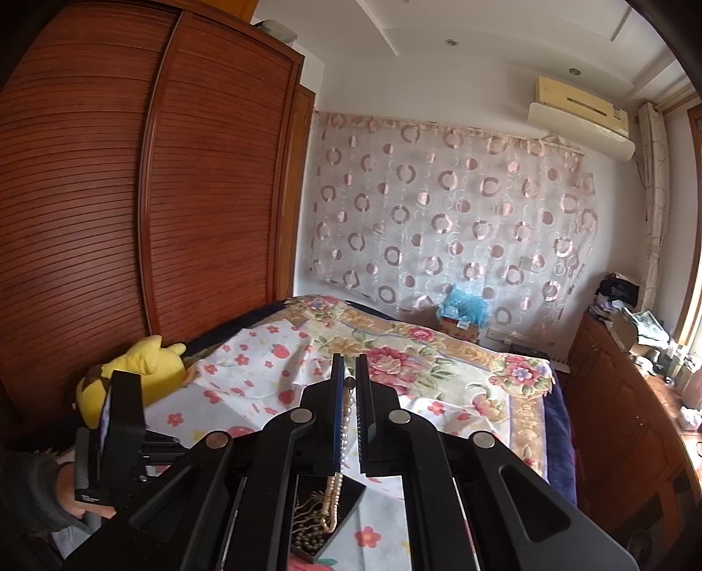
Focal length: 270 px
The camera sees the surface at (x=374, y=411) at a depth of 8 centimeters.
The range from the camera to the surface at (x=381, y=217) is 201 centimeters.
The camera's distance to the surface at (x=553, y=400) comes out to 87 centimeters.
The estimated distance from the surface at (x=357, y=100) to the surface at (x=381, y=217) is 106 centimeters.
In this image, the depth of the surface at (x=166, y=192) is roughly 72 centimeters.
